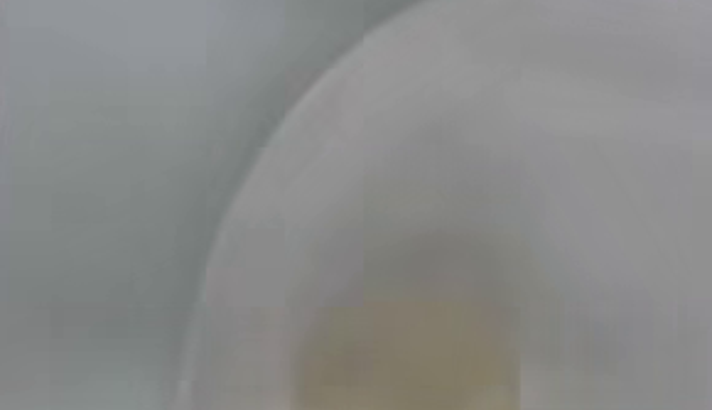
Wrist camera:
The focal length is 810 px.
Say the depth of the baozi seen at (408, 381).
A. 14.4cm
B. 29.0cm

B

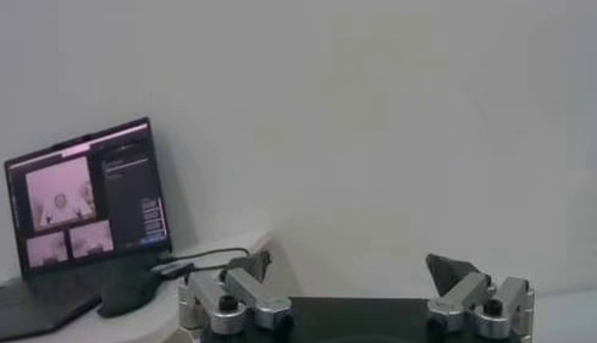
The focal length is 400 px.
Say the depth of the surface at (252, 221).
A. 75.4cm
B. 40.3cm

A

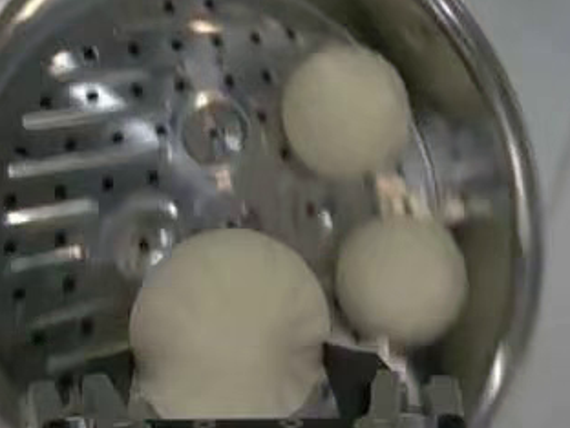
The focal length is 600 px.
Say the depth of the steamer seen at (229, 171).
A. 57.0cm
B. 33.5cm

B

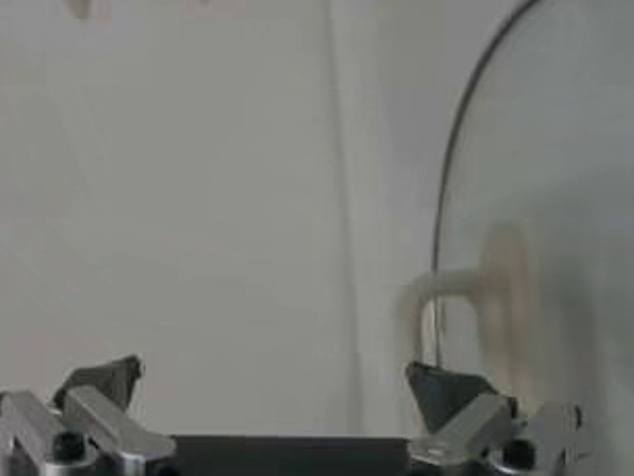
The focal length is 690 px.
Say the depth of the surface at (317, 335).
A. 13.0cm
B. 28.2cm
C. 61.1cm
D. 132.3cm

C

